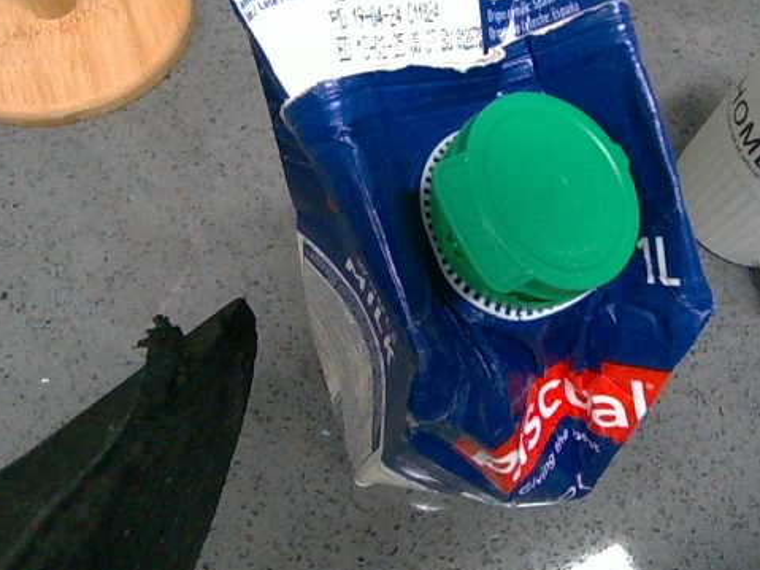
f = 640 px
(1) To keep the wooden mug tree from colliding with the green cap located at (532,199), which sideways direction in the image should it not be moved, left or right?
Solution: right
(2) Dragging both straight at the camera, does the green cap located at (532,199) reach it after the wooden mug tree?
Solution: no
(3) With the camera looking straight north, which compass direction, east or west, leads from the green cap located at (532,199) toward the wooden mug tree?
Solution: west
